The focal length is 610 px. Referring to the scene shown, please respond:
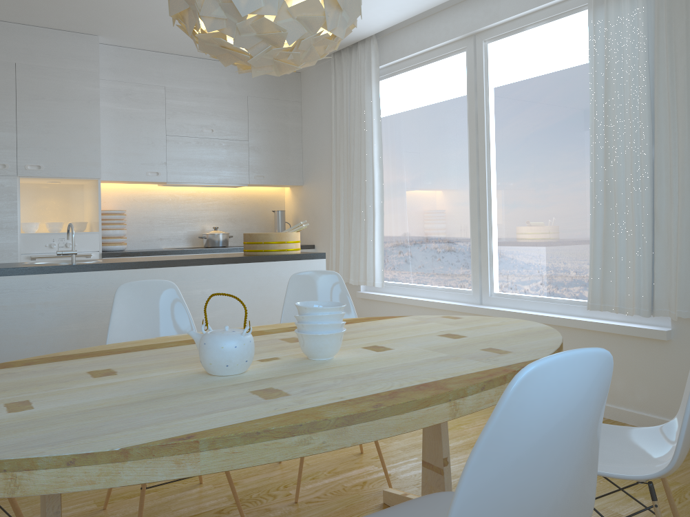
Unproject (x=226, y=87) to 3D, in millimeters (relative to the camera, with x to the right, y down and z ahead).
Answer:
(-1114, -1610, 5659)

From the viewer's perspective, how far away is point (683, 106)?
9.74 ft

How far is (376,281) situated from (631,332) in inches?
85.8

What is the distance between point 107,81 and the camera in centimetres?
505

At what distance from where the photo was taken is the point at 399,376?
5.12 feet

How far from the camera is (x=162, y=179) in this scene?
5.35 meters

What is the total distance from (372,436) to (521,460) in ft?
1.28

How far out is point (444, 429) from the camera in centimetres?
216

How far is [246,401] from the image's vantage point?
1.37 metres

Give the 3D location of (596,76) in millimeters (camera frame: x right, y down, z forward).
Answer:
(1402, -1019, 3351)

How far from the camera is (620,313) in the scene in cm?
347

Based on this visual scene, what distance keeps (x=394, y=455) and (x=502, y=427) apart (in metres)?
2.19

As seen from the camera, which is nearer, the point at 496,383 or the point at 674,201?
the point at 496,383

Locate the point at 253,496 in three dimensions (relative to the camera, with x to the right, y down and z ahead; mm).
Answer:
(-378, 985, 2592)

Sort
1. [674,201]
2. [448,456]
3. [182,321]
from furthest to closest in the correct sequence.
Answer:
[674,201] > [182,321] > [448,456]

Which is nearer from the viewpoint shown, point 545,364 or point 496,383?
point 545,364

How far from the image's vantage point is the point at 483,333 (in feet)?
7.06

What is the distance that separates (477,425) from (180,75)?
3927mm

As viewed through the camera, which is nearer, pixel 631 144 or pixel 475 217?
pixel 631 144

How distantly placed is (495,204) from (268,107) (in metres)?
2.71

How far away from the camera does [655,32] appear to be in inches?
121

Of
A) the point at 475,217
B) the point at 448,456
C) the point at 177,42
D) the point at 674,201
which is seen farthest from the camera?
the point at 177,42

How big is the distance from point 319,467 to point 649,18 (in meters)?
2.81
